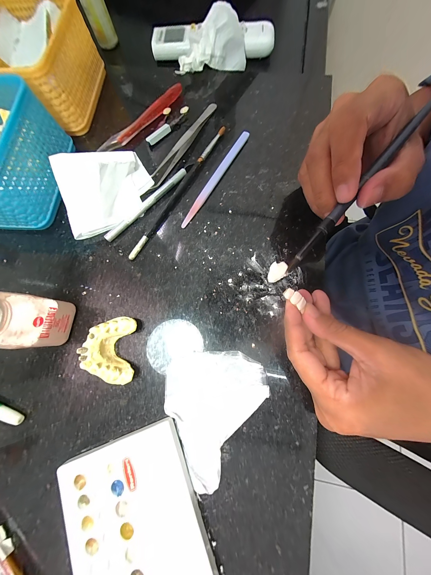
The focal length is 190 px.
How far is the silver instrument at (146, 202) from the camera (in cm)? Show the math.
Edge pixels: (107, 240), (186, 170)
True size across the line of sight ~ 11.5 cm
Apparent size = sqrt((186 - 107)**2 + (240 - 170)**2) = 106 px
Depth = focal length * true size / apparent size = 190 * 11.5 / 106 = 20.6 cm
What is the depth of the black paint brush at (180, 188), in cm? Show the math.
Edge pixels: (226, 128), (131, 260)
True size across the line of sight ~ 18.0 cm
Apparent size = sqrt((226 - 131)**2 + (260 - 128)**2) = 163 px
Depth = focal length * true size / apparent size = 190 * 18.0 / 163 = 21.0 cm
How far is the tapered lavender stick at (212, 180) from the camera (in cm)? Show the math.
Edge pixels: (247, 131), (181, 228)
True size across the line of sight ~ 13.2 cm
Apparent size = sqrt((247 - 181)**2 + (228 - 131)**2) = 117 px
Depth = focal length * true size / apparent size = 190 * 13.2 / 117 = 21.4 cm
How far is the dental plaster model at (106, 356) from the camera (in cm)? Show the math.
Edge pixels: (116, 317), (116, 385)
True size across the line of sight ~ 5.9 cm
Apparent size = 385 - 317 = 68 px
Depth = focal length * true size / apparent size = 190 * 5.9 / 68 = 16.5 cm
